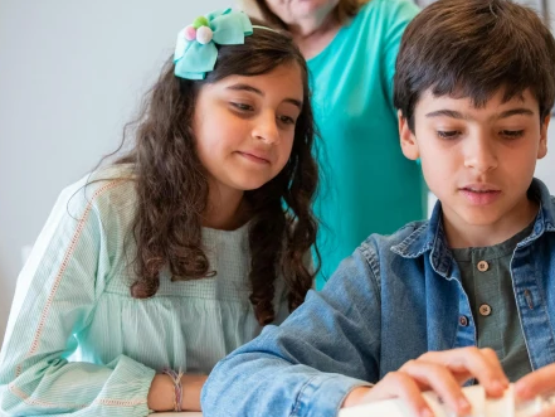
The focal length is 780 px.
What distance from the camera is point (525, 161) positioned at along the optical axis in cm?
98

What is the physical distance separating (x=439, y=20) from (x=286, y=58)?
0.36m

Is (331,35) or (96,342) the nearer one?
(96,342)

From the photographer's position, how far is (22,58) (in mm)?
3866

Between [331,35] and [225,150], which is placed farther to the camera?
[331,35]

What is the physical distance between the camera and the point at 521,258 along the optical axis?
3.22ft

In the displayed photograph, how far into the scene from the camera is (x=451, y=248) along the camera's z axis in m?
1.04

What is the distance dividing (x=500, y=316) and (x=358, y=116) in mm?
803

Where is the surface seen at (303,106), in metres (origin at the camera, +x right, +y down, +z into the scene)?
(0.05, -0.19, 1.46)

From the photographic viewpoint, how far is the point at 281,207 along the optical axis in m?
1.46

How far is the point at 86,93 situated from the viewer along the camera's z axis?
380cm

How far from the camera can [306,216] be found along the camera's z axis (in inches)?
57.1

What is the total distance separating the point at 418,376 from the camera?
71 centimetres

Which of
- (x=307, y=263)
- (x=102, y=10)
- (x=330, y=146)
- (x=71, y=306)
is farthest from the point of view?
(x=102, y=10)

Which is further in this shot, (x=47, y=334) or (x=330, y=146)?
(x=330, y=146)

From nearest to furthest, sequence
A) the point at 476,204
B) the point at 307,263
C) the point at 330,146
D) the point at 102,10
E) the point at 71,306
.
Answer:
the point at 476,204 < the point at 71,306 < the point at 307,263 < the point at 330,146 < the point at 102,10

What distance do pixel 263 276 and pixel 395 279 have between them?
1.21ft

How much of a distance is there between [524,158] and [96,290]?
0.67 meters

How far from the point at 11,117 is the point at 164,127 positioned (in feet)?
9.01

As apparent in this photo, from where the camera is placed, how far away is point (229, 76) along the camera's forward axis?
1.32 metres

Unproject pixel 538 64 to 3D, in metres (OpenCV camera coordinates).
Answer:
(0.35, -0.19, 1.03)

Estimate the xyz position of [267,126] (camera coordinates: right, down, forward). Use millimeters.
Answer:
(-16, -135, 1284)

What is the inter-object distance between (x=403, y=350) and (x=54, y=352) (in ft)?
1.74
